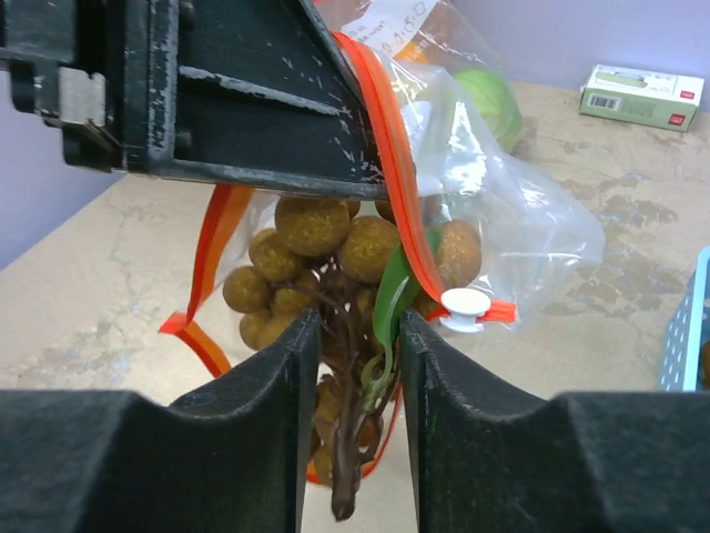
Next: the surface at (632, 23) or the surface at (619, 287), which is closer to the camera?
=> the surface at (619, 287)
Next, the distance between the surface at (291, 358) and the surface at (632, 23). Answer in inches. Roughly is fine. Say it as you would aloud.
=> twenty-two inches
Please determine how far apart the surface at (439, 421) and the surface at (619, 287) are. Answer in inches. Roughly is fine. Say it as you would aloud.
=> fourteen inches
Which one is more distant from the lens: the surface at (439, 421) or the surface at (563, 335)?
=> the surface at (563, 335)
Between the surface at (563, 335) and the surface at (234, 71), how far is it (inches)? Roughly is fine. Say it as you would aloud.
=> twelve inches
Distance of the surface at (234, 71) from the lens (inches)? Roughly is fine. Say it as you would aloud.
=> four inches
